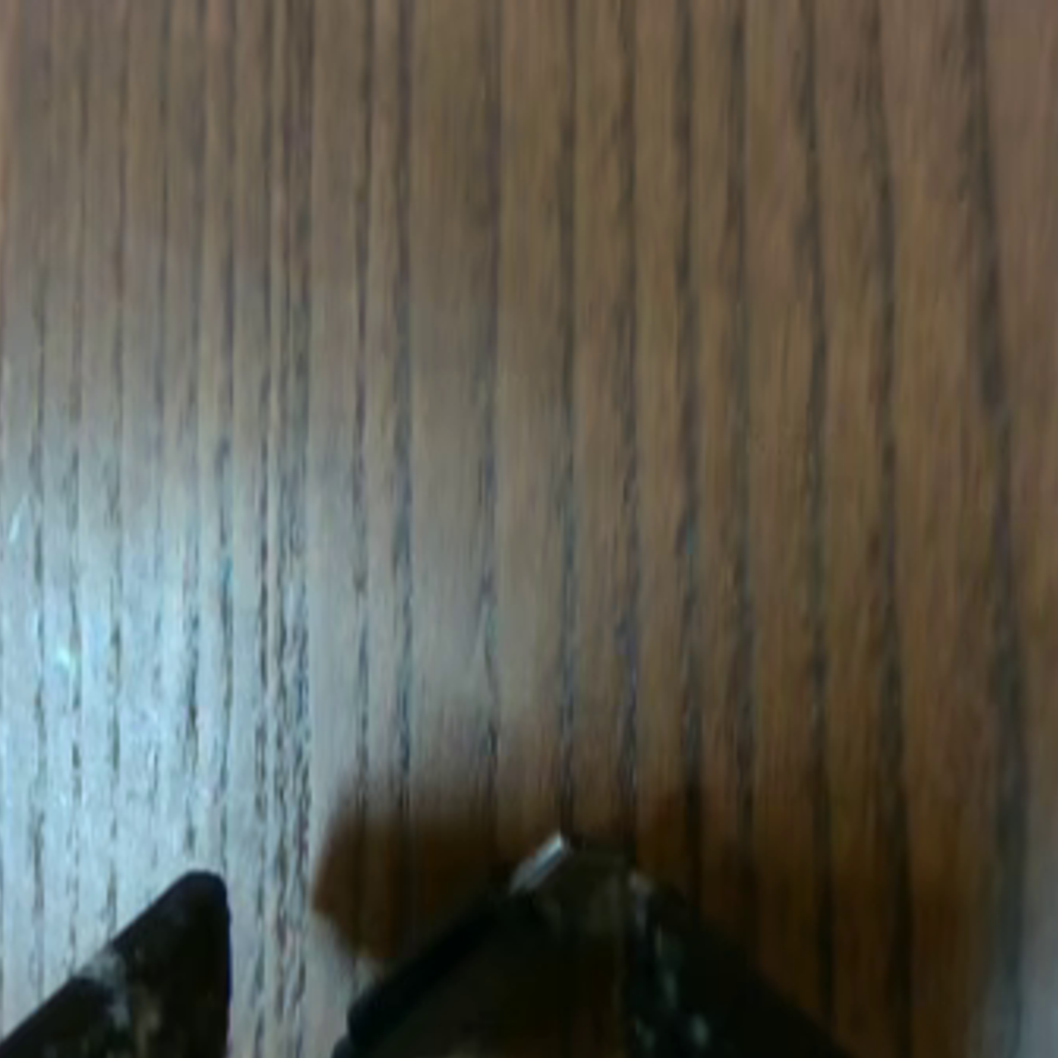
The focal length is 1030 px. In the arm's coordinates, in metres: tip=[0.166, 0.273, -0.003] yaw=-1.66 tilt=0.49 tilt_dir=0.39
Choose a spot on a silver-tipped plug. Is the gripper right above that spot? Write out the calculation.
Silver-tipped plug: at (536, 858)
Going straight down, the gripper lands at: (448, 899)
Error right in the image ≈ 0.010 m
Error up in the image ≈ 0.006 m
Image right, in the arm's axes = (cos(yaw), sin(yaw)) = (cos(-1.66), sin(-1.66)) = (-0.089, -0.996)
Image up, in the arm's axes = (-sin(yaw), cos(yaw)) = (0.996, -0.089)
Move = error right × image right + error up × image up = 0.010 × (-0.089, -0.996) + 0.006 × (0.996, -0.089) = (0.005, -0.010) m
New position = tip + move = (0.166, 0.273) + (0.005, -0.010) = (0.171, 0.263) m
Distance to move = √(0.005² + (-0.010)²) = 0.011 m
Lined up (within 0.02 m)? 0.011 < 0.02, so yes
